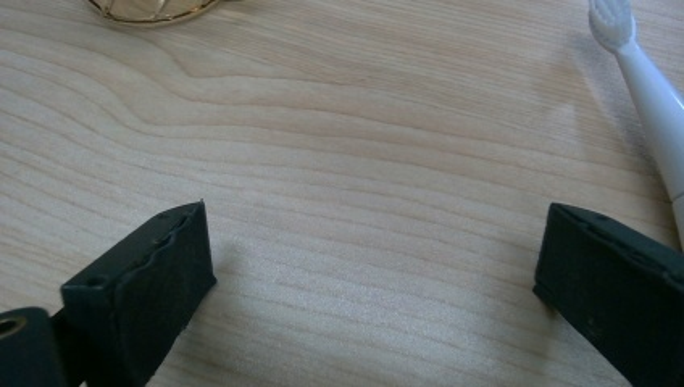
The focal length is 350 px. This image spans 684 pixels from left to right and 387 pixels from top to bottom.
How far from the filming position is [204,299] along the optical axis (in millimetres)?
96

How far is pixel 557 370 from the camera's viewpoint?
0.283 feet

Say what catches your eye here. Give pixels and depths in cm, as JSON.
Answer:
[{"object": "toothbrush", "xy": [644, 89], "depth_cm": 11.0}]

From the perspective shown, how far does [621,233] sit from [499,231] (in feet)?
0.124

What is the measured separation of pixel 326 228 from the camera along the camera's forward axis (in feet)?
0.344

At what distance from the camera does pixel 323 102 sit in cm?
12.7

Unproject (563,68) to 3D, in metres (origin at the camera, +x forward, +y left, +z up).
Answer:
(0.134, -0.085, 0.048)

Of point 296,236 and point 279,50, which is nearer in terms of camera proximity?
point 296,236

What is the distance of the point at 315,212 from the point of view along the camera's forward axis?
0.107 metres

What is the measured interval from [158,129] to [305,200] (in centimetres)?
6.0

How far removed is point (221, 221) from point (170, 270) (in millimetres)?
39

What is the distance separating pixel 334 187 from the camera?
111 millimetres

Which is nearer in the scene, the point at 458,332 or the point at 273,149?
the point at 458,332

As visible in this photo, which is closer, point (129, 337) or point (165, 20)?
point (129, 337)

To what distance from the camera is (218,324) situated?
93mm

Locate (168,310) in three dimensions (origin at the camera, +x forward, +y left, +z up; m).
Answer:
(0.068, 0.034, -0.023)

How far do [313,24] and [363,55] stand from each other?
0.090 feet

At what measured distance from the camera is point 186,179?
11.3 cm
